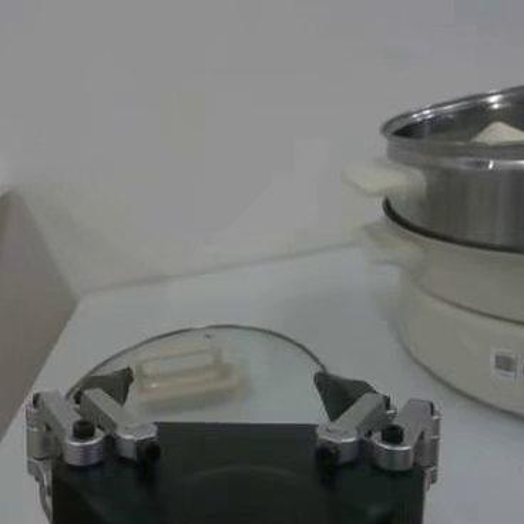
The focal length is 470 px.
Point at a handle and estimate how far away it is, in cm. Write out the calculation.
Position in the image: (380, 177)
Opposite edges: (343, 177), (423, 177)
Span in pixels = 423 − 343 = 80 px
Physical span ≈ 6.7 cm
Depth = focal length × physical span / span in pixels = 470 × 6.7 / 80 = 39.4 cm
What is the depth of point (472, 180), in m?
0.312
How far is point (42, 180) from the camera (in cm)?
72.0
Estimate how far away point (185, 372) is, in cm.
43.3
